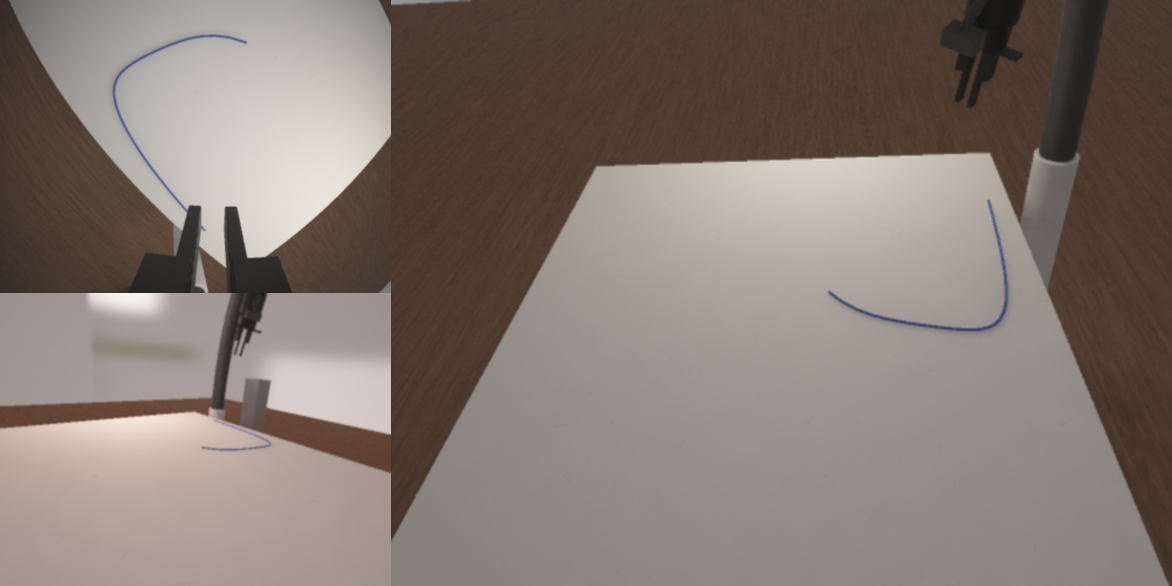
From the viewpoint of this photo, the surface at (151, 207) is 1143 mm away.
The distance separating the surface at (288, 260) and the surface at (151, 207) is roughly 1152 mm.
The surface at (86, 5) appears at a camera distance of 323 mm.
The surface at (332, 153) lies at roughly 450 mm from the camera.
